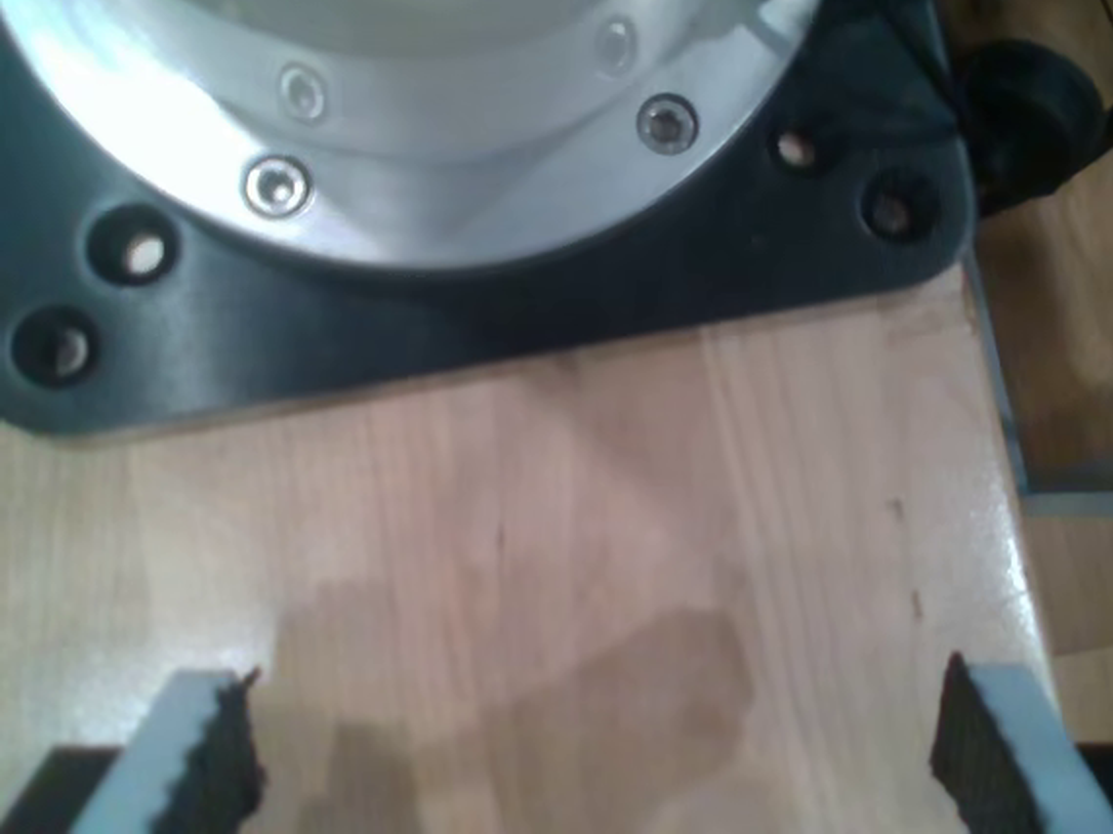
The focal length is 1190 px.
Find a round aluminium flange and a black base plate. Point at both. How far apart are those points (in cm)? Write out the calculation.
Round aluminium flange: pixel (457, 61), depth ≈ 10.5 cm
Black base plate: pixel (245, 327), depth ≈ 17.2 cm
Difference in the image plane ≈ 4.5 cm
Depth difference = 17.2 - 10.5 = 6.7 cm
Straight-line distance = sqrt(difference in the image plane^2 + depth difference^2) = sqrt(4.5^2 + 6.7^2) = 8.1 cm
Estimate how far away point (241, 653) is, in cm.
17.2
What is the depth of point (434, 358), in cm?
15.8
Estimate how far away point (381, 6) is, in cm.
9.4
